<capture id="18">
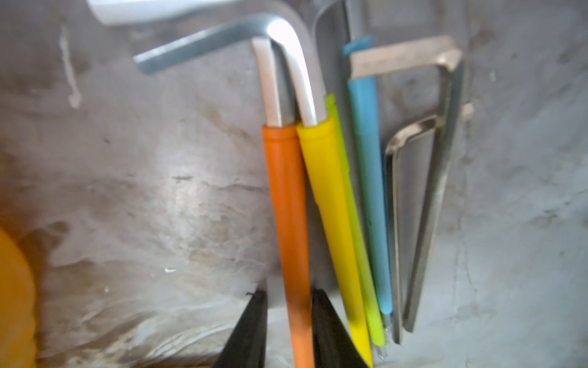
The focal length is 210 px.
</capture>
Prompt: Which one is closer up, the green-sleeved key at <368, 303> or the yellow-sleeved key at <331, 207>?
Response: The yellow-sleeved key.

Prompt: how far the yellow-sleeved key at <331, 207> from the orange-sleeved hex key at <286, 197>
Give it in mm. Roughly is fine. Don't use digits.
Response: Fourteen millimetres.

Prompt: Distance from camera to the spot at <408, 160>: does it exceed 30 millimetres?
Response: Yes.

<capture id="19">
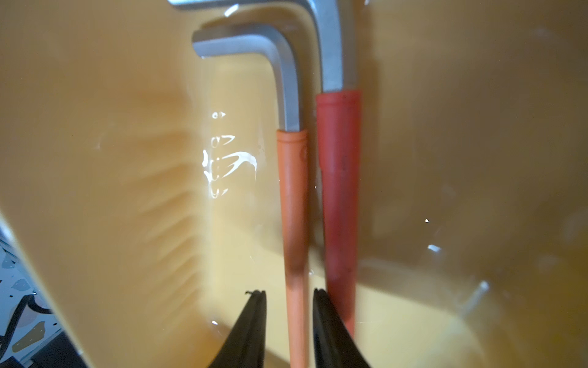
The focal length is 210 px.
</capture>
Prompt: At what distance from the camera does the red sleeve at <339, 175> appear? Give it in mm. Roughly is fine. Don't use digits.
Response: Sixty-six millimetres.

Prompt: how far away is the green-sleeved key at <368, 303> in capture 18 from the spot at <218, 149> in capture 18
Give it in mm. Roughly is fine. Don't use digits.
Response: Eighty-nine millimetres.

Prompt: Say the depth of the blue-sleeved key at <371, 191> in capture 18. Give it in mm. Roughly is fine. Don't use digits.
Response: Seventy-one millimetres.

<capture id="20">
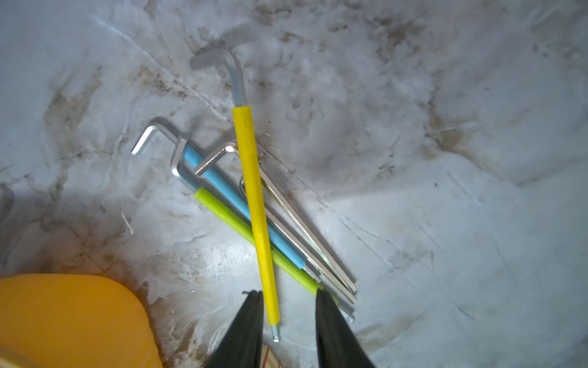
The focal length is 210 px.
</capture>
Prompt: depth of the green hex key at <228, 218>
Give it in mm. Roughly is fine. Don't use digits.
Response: One hundred thirty-four millimetres.

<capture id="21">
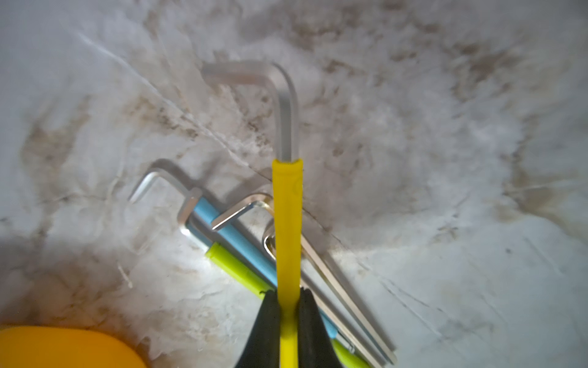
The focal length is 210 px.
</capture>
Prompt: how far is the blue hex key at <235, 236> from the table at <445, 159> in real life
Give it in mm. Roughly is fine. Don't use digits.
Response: One hundred two millimetres.

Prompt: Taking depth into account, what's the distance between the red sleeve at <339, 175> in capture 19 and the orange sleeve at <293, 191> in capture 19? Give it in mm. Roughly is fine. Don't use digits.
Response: Nineteen millimetres.

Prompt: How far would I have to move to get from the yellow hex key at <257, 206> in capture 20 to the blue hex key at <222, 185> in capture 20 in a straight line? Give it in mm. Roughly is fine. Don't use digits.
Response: Twenty-nine millimetres.

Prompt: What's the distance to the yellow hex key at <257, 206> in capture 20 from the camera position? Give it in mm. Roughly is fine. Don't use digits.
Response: One hundred eighteen millimetres.

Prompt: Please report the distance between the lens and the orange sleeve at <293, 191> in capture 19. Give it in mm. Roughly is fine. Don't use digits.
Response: Seventy-seven millimetres.

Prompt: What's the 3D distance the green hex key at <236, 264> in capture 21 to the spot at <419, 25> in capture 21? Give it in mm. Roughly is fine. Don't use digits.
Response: One hundred twenty-six millimetres.

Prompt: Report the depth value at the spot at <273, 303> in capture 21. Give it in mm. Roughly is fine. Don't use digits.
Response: Eighty-three millimetres.

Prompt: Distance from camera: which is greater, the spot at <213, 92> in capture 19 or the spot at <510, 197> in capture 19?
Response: The spot at <213, 92> in capture 19.

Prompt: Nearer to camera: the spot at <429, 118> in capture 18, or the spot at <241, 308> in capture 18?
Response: The spot at <429, 118> in capture 18.

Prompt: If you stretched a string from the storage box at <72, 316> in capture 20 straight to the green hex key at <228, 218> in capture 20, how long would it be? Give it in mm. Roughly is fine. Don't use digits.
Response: One hundred seven millimetres.

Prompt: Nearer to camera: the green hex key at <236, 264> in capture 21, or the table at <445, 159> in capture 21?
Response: The table.

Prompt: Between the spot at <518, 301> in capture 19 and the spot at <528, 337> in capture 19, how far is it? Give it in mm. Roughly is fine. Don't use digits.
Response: Ten millimetres.

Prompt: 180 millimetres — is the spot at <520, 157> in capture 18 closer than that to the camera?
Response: Yes.

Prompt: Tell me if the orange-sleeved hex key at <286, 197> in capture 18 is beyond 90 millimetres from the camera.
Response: No.

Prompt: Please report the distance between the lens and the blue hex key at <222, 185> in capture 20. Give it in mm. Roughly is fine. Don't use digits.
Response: One hundred thirty millimetres.

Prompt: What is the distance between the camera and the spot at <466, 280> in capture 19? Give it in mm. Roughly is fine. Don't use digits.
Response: Seventy-five millimetres.

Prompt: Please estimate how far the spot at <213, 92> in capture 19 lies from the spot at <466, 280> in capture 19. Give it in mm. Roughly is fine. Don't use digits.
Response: One hundred seventeen millimetres.

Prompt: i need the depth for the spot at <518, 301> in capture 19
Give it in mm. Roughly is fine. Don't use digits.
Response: Sixty-six millimetres.

